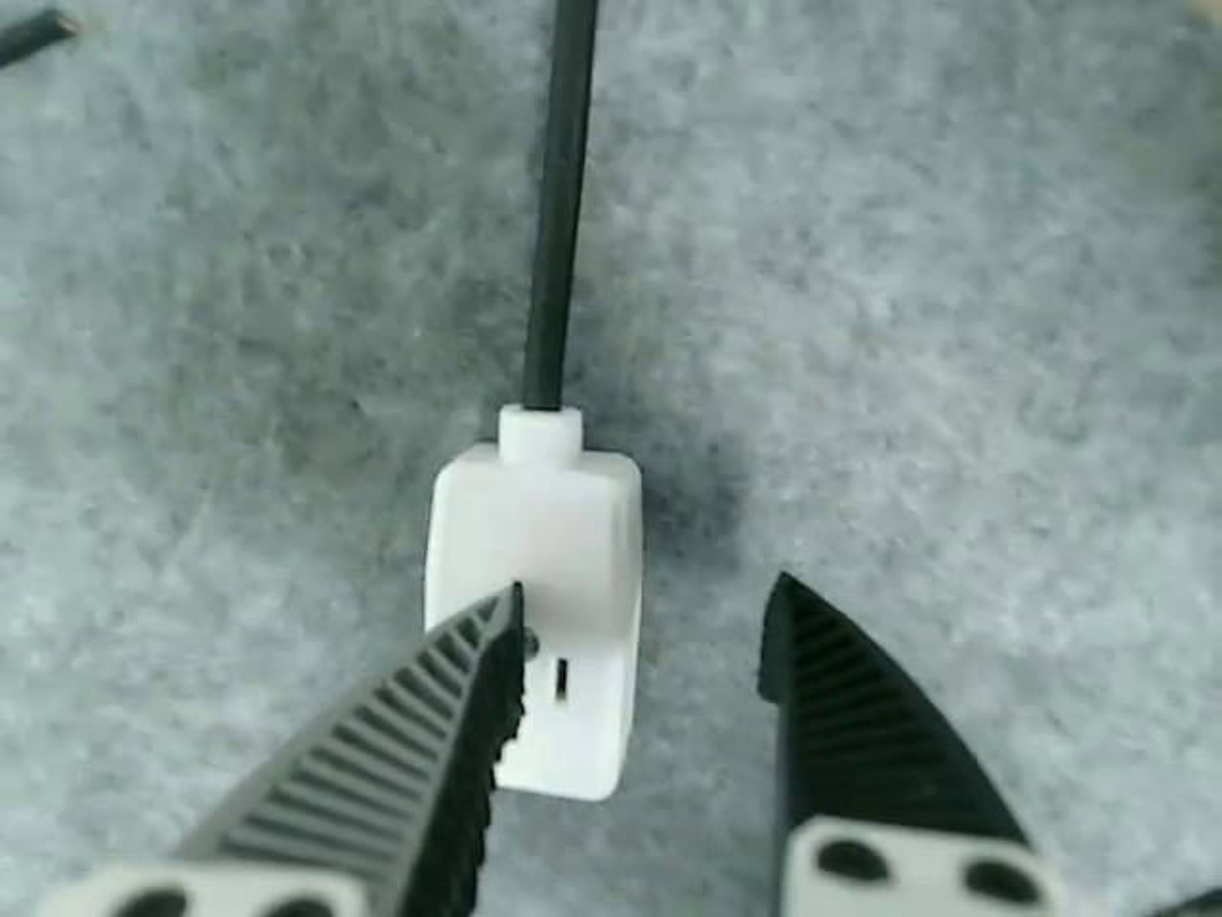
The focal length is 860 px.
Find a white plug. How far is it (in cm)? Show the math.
Pixel: (537, 511)
Edges: (520, 787), (545, 412)
Span in the image = √((545 − 520)² + (787 − 412)²) = 376 px
Physical span ≈ 5.8 cm
Depth = focal length × physical span / span in the image = 860 × 5.8 / 376 = 13.3 cm
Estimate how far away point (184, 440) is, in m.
0.134
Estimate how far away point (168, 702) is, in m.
0.148
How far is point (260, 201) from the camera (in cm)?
12.3
